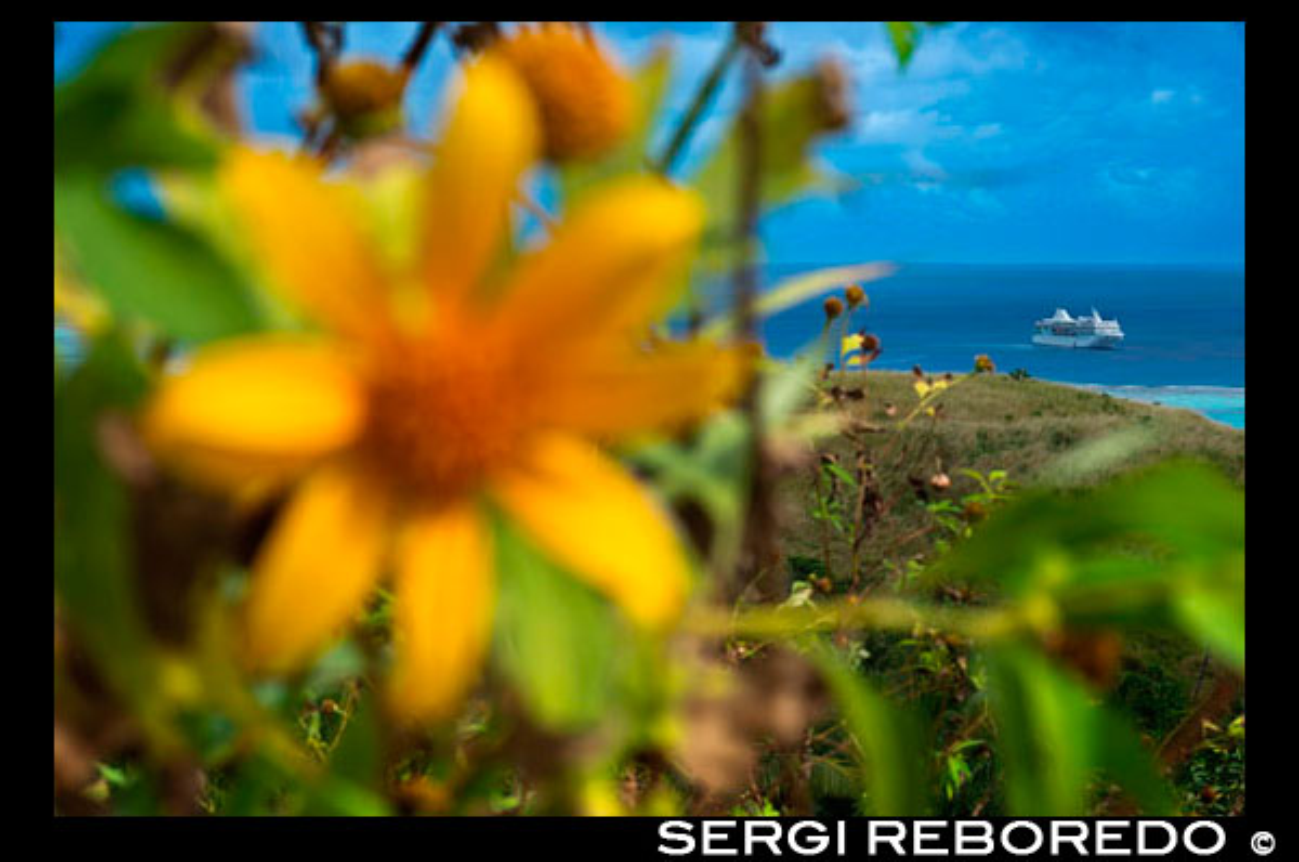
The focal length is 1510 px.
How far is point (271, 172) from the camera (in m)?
0.23
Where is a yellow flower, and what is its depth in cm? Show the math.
Pixel: (449, 401)
Edges: (273, 668), (624, 180)
Apparent size = √((624 - 273)² + (668 - 180)²) = 601 px
Real size ≈ 9.4 cm
Distance from the camera = focal length × real size / apparent size = 1510 × 9.4 / 601 = 23.6 cm
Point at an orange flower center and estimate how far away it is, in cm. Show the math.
Pixel: (444, 414)
Edges: (371, 458), (525, 369)
Apparent size = √((525 - 371)² + (458 - 369)²) = 178 px
Real size ≈ 2.9 cm
Distance from the camera = focal length × real size / apparent size = 1510 × 2.9 / 178 = 24.6 cm
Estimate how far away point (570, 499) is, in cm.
23.9
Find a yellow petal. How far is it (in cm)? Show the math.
Pixel: (477, 176)
Edges: (444, 295), (505, 66)
Apparent size = √((505 - 444)² + (295 - 66)²) = 237 px
Real size ≈ 3.7 cm
Distance from the camera = focal length × real size / apparent size = 1510 × 3.7 / 237 = 23.6 cm
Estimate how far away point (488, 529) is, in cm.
24.7
